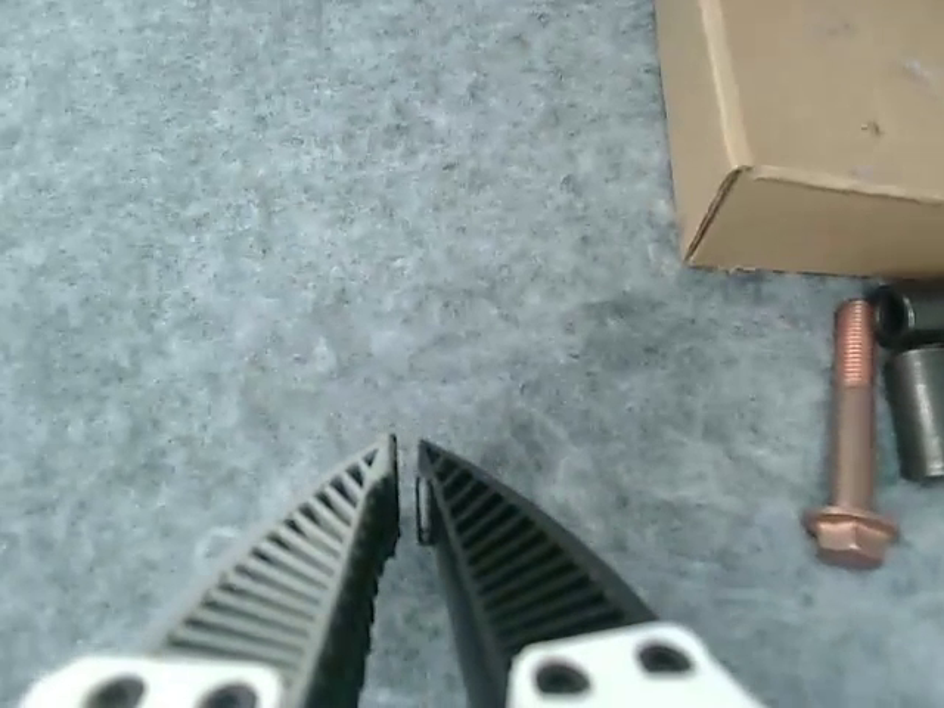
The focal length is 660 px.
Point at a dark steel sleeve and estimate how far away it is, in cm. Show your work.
Location: (912, 372)
Endpoints: (914, 350), (914, 480)
Span in pixels = 480 - 350 = 130 px
Actual span ~ 3.1 cm
Distance from the camera = focal length * actual span / span in pixels = 660 * 3.1 / 130 = 15.7 cm
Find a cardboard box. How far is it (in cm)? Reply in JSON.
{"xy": [804, 103], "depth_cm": 18.3}
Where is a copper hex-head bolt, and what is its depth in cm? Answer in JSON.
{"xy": [853, 537], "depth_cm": 14.6}
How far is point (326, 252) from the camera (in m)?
0.177
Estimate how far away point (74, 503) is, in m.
0.156
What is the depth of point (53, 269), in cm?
17.7
